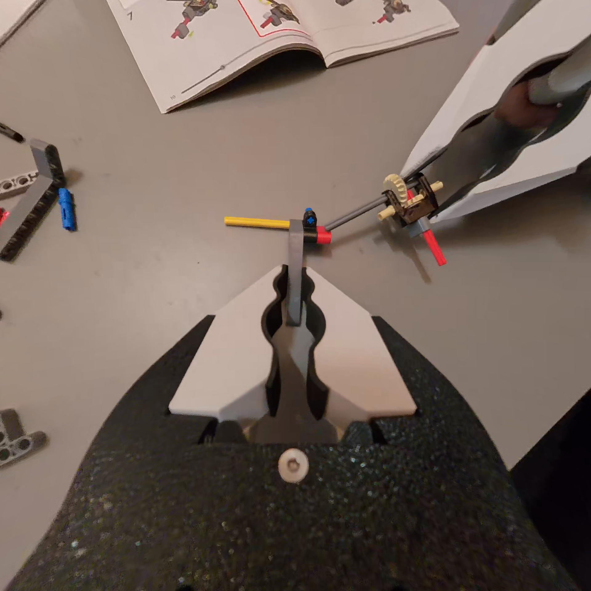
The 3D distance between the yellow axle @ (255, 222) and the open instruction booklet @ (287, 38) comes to 126mm.
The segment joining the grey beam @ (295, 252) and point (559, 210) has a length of 219mm.
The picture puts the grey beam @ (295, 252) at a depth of 140mm.
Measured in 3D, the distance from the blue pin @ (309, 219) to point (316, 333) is 70mm.
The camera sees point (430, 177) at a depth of 185mm.
